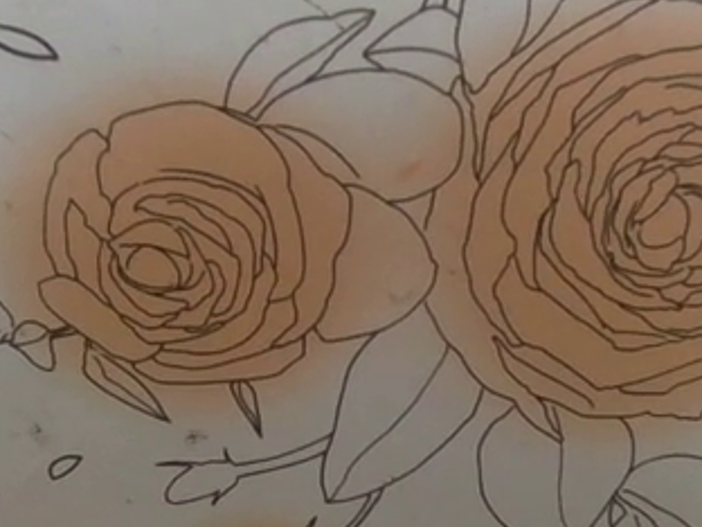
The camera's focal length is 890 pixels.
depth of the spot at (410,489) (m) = 0.086
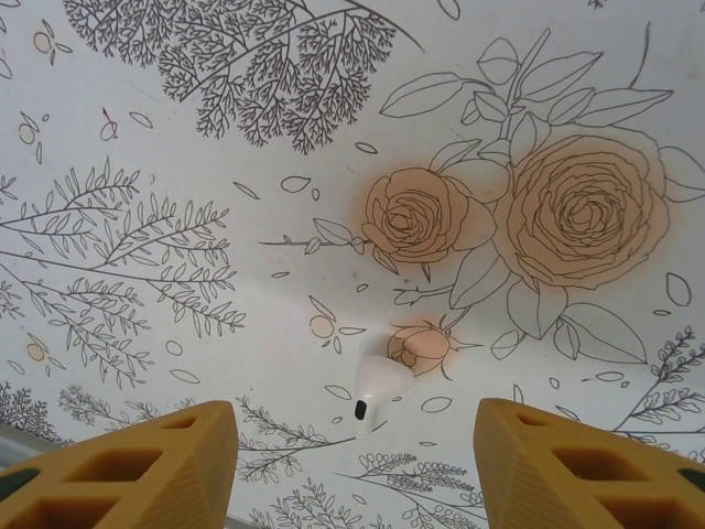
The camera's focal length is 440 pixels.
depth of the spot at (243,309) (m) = 0.138
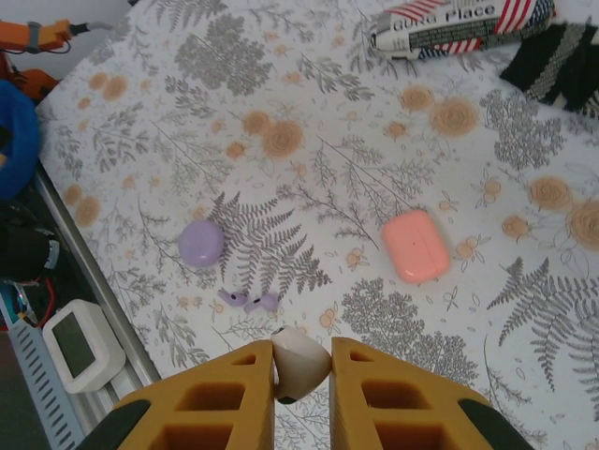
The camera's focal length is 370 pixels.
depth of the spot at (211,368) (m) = 0.076
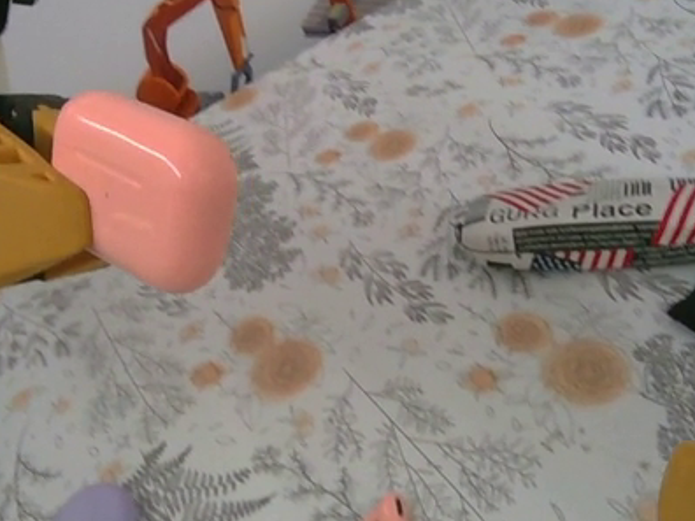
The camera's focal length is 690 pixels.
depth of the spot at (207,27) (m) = 0.753
